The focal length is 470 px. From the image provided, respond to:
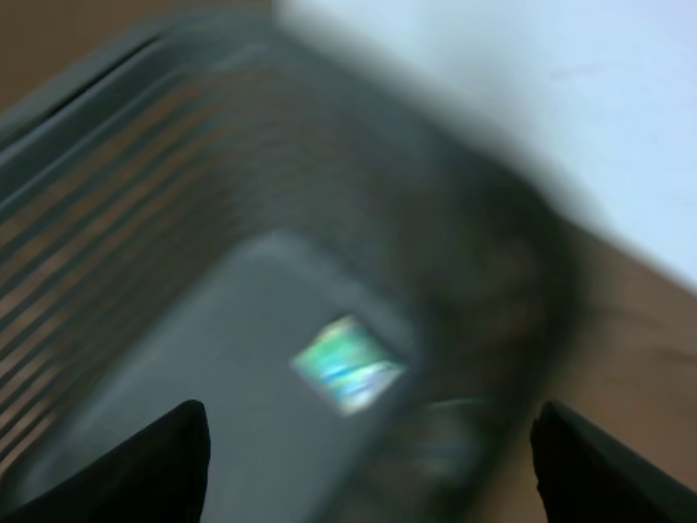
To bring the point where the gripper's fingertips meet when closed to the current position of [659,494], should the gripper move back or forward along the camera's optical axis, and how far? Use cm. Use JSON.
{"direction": "back", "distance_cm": 3.5}

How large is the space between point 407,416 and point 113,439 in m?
0.260

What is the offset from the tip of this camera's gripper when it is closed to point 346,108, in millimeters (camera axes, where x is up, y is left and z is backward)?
(136, 4, -220)

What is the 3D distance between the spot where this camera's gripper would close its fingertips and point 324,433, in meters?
0.351

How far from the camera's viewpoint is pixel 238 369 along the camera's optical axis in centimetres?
44.6

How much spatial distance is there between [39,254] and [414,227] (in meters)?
0.250

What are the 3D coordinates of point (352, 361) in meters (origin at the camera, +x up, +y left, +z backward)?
(-0.095, -0.004, -0.449)

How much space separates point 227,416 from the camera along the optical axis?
429mm

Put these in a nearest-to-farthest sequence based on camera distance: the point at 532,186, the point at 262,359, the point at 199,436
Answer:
the point at 199,436, the point at 532,186, the point at 262,359

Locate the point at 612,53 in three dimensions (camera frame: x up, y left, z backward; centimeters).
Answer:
(18.2, -23.0, -39.9)

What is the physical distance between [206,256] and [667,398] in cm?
48.2

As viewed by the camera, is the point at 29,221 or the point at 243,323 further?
the point at 243,323

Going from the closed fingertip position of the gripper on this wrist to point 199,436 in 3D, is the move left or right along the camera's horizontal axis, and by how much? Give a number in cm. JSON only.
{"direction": "left", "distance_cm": 3.3}

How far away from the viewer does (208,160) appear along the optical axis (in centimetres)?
36.0

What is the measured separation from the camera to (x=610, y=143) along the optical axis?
468 mm

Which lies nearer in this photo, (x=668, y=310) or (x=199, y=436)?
(x=199, y=436)

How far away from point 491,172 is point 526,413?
0.135 meters

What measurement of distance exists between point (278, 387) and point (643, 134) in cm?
42.2

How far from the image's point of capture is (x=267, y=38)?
12.00 inches

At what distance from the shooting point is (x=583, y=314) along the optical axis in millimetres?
223

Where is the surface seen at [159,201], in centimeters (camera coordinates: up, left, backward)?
(4.4, 13.7, -34.6)

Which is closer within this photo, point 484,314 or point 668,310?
point 484,314

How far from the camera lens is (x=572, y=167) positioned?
1.717 ft

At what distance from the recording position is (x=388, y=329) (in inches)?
18.13

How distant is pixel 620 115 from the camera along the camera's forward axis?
0.439 m

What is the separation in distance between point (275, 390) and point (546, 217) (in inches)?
11.42

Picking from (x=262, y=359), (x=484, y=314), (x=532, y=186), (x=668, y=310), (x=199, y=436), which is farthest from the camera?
(x=668, y=310)
